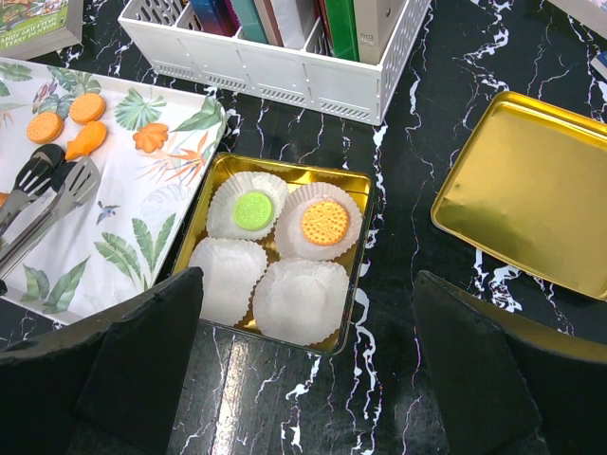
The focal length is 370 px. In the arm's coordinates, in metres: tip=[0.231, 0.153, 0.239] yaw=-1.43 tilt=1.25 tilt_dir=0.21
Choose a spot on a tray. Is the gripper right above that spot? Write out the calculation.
Tray: pixel (104, 253)
Where the gripper would land: (354, 336)
Error right in the picture: about -0.280 m
Error up in the picture: about 0.097 m
Picture right, in the arm's axes = (cos(yaw), sin(yaw)) = (cos(-1.43), sin(-1.43)) = (0.140, -0.990)
Picture up, in the arm's axes = (-sin(yaw), cos(yaw)) = (0.990, 0.140)
Move = error right * picture right + error up * picture up = -0.280 * (0.140, -0.990) + 0.097 * (0.990, 0.140) = (0.057, 0.291) m
New position = tip + move = (0.231, 0.153) + (0.057, 0.291) = (0.288, 0.444) m
Distance to move = sqrt(0.057^2 + 0.291^2) = 0.297 m
Lined up (within 0.02 m)? 0.297 >= 0.02, so no
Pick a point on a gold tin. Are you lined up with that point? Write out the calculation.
Gold tin: pixel (524, 193)
Where the gripper would land: (354, 336)
Error right in the picture: about 0.178 m
Error up in the picture: about 0.134 m
Picture right, in the arm's axes = (cos(yaw), sin(yaw)) = (cos(-1.43), sin(-1.43)) = (0.140, -0.990)
Picture up, in the arm's axes = (-sin(yaw), cos(yaw)) = (0.990, 0.140)
Move = error right * picture right + error up * picture up = 0.178 * (0.140, -0.990) + 0.134 * (0.990, 0.140) = (0.158, -0.157) m
New position = tip + move = (0.231, 0.153) + (0.158, -0.157) = (0.389, -0.004) m
Distance to move = sqrt(0.158^2 + (-0.157)^2) = 0.223 m
Lined up (within 0.02 m)? 0.223 >= 0.02, so no
